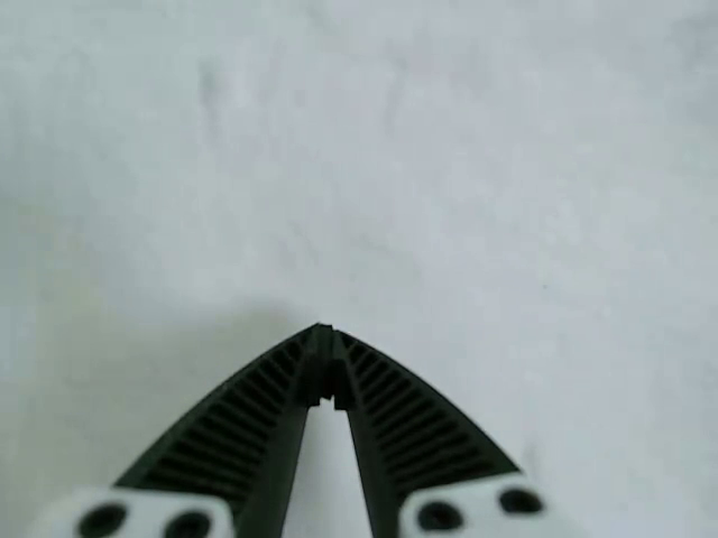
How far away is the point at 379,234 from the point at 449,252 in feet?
0.088

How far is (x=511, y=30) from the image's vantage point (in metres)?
0.198

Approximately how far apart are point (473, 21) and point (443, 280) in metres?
0.101

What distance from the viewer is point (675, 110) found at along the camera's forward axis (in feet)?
0.664

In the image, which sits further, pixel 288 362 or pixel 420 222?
pixel 420 222

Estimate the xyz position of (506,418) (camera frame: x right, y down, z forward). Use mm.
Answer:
(50, 51, 173)

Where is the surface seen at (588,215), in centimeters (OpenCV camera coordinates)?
(8.5, -1.9, 19.0)

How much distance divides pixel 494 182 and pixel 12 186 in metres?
0.164

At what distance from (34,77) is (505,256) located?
6.94 inches

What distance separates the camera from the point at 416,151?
0.186m

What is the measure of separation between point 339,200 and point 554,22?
0.114 meters

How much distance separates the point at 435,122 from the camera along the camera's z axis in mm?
188

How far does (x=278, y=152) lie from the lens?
0.582ft

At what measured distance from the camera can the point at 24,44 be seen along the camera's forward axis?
180mm

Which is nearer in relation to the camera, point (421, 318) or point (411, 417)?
point (411, 417)

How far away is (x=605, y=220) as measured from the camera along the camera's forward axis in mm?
190

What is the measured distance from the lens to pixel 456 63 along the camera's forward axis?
0.192 metres

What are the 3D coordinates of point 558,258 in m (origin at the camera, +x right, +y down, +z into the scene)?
(0.073, -0.004, 0.185)

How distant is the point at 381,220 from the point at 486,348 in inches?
2.29

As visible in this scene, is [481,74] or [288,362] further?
[481,74]

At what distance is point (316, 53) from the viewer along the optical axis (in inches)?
7.19
